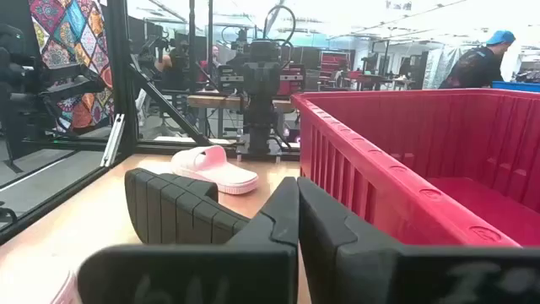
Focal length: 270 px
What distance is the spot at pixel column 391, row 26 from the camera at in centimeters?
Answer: 494.0 centimeters
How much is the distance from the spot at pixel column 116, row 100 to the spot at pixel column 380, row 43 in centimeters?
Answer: 525.1 centimeters
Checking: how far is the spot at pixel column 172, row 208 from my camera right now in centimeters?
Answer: 33.3 centimeters
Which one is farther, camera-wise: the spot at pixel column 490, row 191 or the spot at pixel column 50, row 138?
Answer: The spot at pixel column 50, row 138
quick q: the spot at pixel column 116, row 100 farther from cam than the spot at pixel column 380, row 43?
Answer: No
